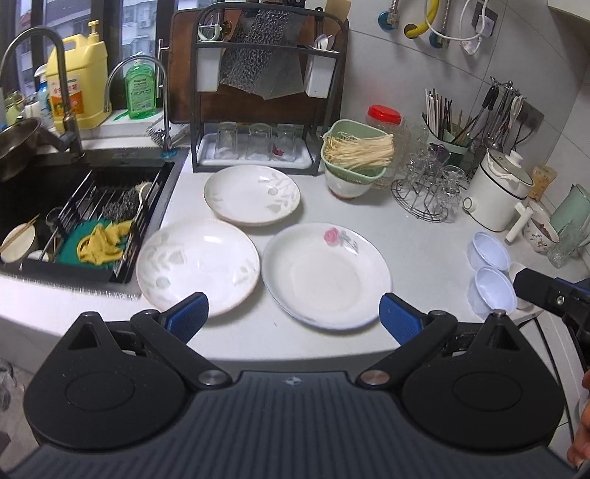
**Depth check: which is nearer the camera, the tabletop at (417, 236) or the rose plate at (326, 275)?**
The rose plate.

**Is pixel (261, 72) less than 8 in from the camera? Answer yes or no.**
No.

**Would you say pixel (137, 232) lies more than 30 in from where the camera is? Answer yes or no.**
No.

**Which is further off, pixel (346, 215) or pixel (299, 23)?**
Pixel (346, 215).

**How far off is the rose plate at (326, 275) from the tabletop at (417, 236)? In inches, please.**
Roughly 10.0 in.

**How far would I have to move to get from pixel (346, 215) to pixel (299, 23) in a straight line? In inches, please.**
Roughly 15.9 in.

